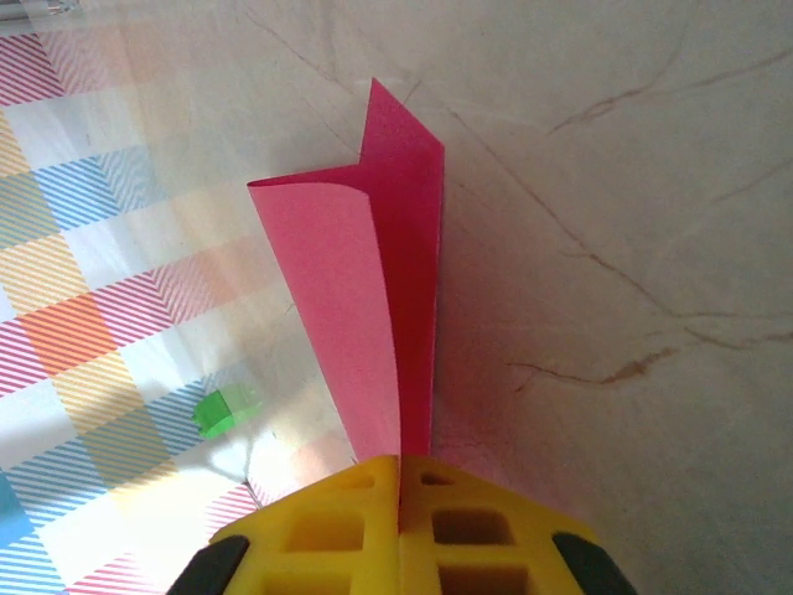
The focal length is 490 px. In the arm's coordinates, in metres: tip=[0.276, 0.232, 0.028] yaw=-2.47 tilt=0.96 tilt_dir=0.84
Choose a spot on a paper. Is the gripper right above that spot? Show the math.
Paper: pixel (353, 229)
Spot straight below the gripper: (471, 436)
Error right in the image ≈ -0.029 m
Error up in the image ≈ 0.039 m
Image right, in the arm's axes = (cos(yaw), sin(yaw)) = (cos(-2.47), sin(-2.47)) = (-0.783, -0.622)
Image up, in the arm's axes = (-sin(yaw), cos(yaw)) = (0.622, -0.783)
Move = error right × image right + error up × image up = -0.029 × (-0.783, -0.622) + 0.039 × (0.622, -0.783) = (0.047, -0.012) m
Goal = tip + move = (0.276, 0.232) + (0.047, -0.012) = (0.323, 0.220) m
Distance to move = √(0.047² + (-0.012)²) = 0.049 m
Lined up (within 0.02 m)? 0.049 ≥ 0.02, so no
